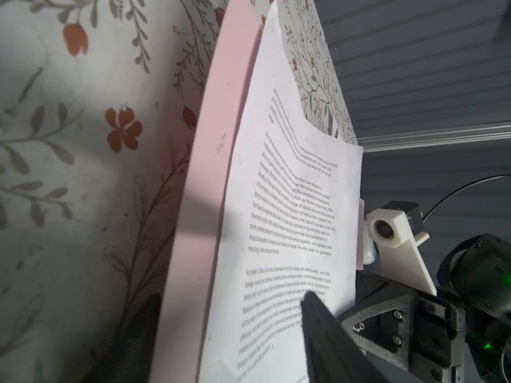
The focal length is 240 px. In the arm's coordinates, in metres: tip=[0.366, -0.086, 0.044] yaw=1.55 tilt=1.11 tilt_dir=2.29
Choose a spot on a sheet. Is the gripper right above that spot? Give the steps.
Sheet: at (290, 214)
Where the gripper would land: (213, 304)
Offset right in the image ≈ 0.097 m
Offset up in the image ≈ 0.035 m
Image right, in the arm's axes = (cos(yaw), sin(yaw)) = (cos(1.55), sin(1.55)) = (0.021, 1.000)
Image up, in the arm's axes = (-sin(yaw), cos(yaw)) = (-1.000, 0.021)
Move = offset right × image right + offset up × image up = 0.097 × (0.021, 1.000) + 0.035 × (-1.000, 0.021) = (-0.033, 0.098) m
Target = tip + move = (0.366, -0.086) + (-0.033, 0.098) = (0.333, 0.012) m
Distance to move = √((-0.033)² + 0.098²) = 0.103 m
Lined up (within 0.02 m)? 0.103 ≥ 0.02, so no
